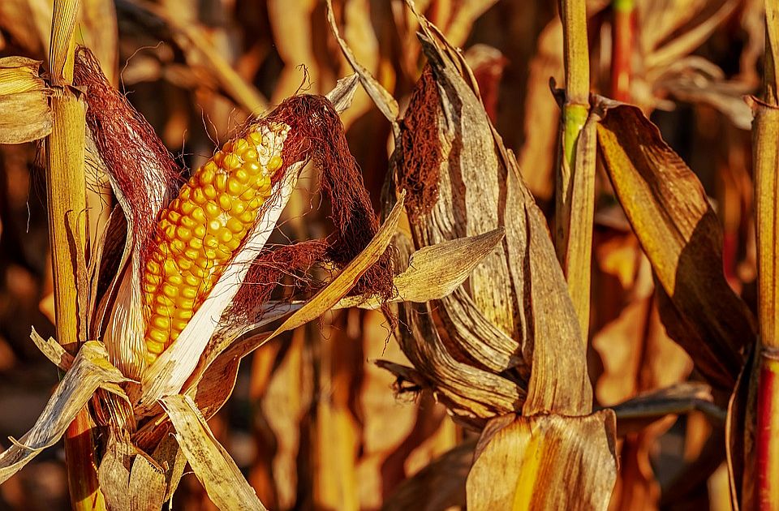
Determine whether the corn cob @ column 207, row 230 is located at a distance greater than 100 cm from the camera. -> no
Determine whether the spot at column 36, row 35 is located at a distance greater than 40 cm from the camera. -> yes
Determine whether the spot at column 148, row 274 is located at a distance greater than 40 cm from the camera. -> yes
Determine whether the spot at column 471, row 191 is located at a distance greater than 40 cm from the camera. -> yes
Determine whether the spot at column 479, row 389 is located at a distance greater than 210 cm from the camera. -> no
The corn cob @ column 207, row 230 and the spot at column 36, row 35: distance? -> 0.43 m
